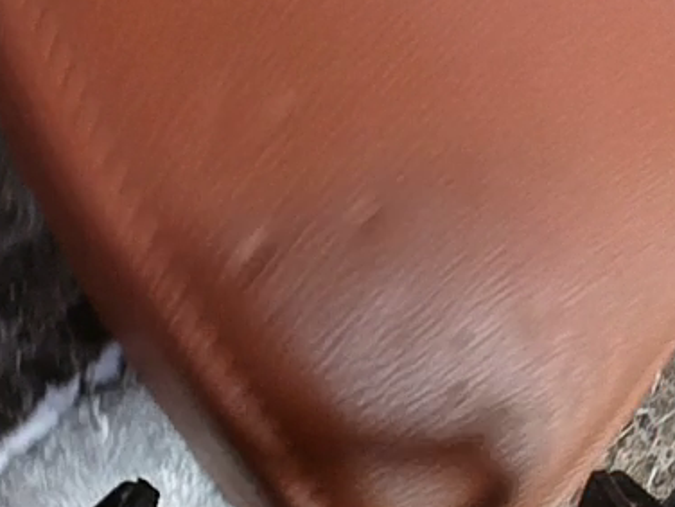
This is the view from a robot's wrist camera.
[request] The spot at pixel (386, 72) closer than 6 cm to the lens?
[1] Yes
[2] No
[reply] [2] No
[request] Now find how far the spot at pixel (537, 106) is from the spot at pixel (386, 72).
[1] 7.0 cm
[2] 0.7 cm
[3] 1.5 cm
[4] 3.2 cm
[reply] [4] 3.2 cm
[request] I want to know how far the spot at pixel (609, 497) is from the spot at pixel (483, 214).
[1] 1.1 cm
[2] 11.1 cm
[3] 2.4 cm
[4] 5.2 cm
[reply] [4] 5.2 cm
[request] Can you tell me which is farther away, the spot at pixel (234, 90) or the spot at pixel (537, 106)?
[1] the spot at pixel (234, 90)
[2] the spot at pixel (537, 106)
[reply] [2] the spot at pixel (537, 106)
[request] So how far away from us is the spot at pixel (609, 497) in this picture?
[1] 2.9 cm
[2] 1.6 cm
[3] 9.0 cm
[4] 5.1 cm
[reply] [3] 9.0 cm
[request] Estimate how far from the lens the spot at pixel (519, 333) is.
[1] 22.3 cm
[2] 10.2 cm
[reply] [2] 10.2 cm
[request] Quick one: depth of the spot at pixel (483, 214)?
[1] 4.8 cm
[2] 9.8 cm
[reply] [2] 9.8 cm
